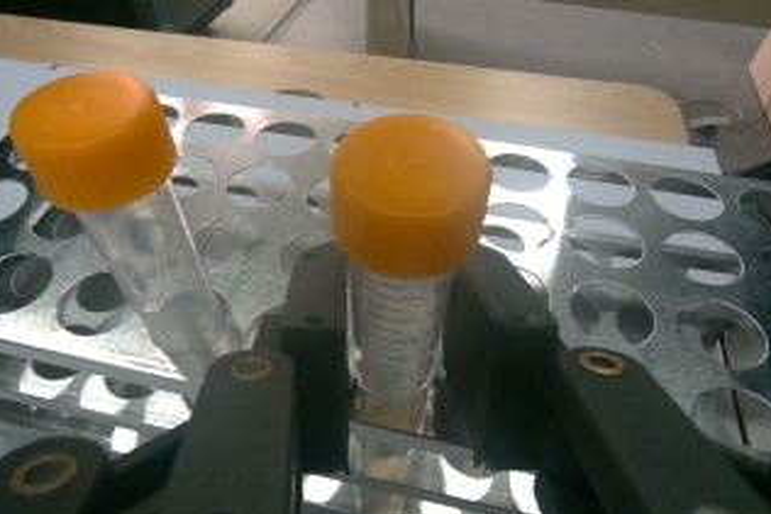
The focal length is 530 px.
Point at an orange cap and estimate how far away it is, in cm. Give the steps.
Pixel: (91, 137)
Opposite edges: (28, 166), (162, 113)
Size in pixels = sqrt((162 - 28)**2 + (166 - 113)**2) = 144 px
Actual size ~ 1.9 cm
Distance from the camera = focal length * actual size / size in pixels = 530 * 1.9 / 144 = 7.0 cm
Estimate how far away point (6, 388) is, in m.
0.142
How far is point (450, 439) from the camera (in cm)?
9.0
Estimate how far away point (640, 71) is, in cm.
173.1
